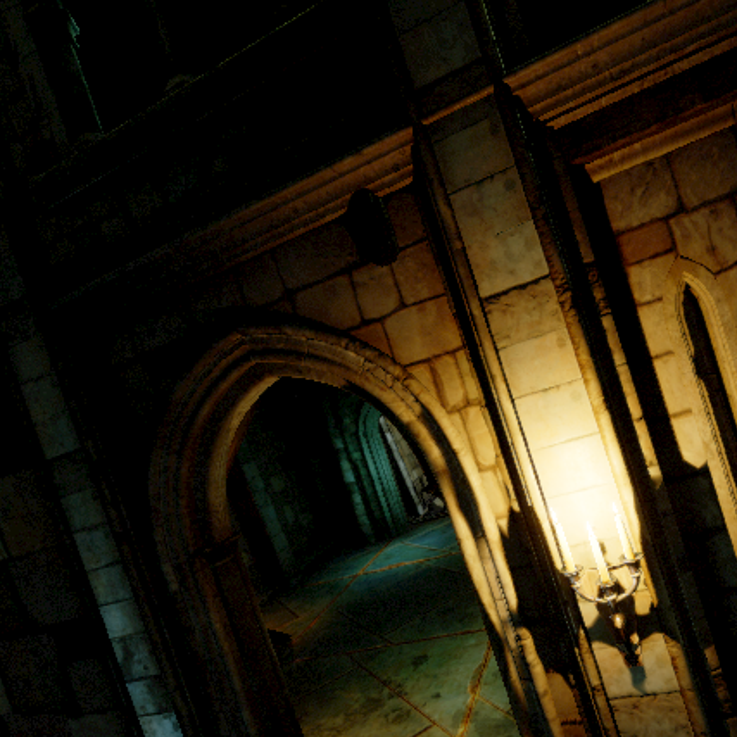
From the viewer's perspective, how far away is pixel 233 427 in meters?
4.64

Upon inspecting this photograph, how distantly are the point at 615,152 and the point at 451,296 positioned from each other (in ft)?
4.27

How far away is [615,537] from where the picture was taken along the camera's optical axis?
3.11 m

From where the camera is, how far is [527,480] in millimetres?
3264

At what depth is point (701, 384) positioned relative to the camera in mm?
3326

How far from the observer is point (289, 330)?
3961 mm

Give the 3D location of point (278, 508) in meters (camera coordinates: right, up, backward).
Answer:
(-2.61, -4.14, -16.13)

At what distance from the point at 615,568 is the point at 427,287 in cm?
210

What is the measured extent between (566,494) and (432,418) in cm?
98

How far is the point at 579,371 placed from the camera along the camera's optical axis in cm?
316

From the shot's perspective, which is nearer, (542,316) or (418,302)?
(542,316)

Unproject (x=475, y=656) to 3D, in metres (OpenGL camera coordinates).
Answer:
(1.53, -4.12, -7.44)

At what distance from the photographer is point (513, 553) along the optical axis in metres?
3.52

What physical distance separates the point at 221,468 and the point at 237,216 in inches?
81.2

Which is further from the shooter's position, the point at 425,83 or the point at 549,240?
the point at 425,83

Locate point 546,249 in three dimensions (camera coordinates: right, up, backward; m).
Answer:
(1.02, 0.67, -3.18)

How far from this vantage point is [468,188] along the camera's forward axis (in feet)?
11.0

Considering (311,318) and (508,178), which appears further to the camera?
(311,318)

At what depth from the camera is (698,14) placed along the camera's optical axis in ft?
9.74

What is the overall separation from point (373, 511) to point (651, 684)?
530 inches

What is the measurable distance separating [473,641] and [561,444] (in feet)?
19.6
